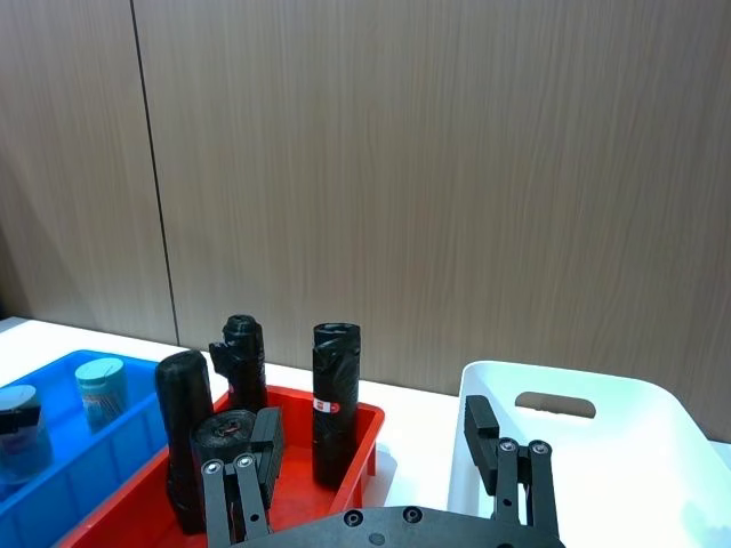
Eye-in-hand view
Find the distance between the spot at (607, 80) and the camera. I'd say 18.0 inches.
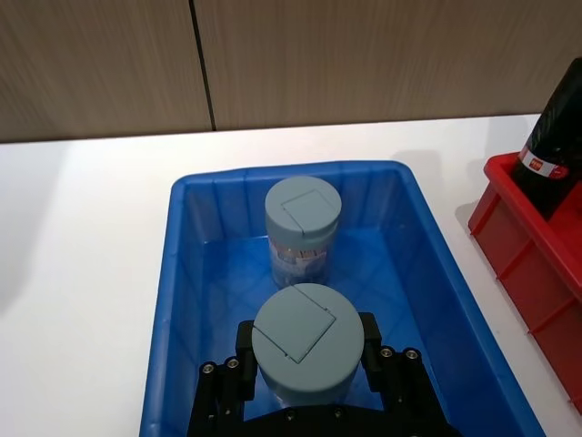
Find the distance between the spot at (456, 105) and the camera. I'd say 17.1 inches.
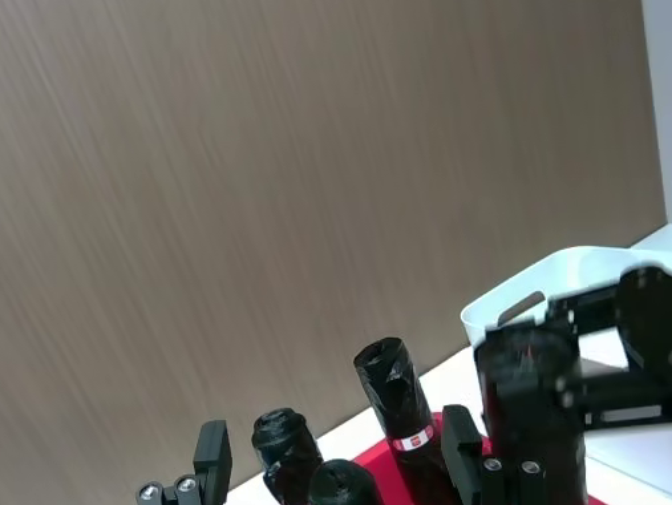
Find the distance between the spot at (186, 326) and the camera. I'd say 20.5 inches.
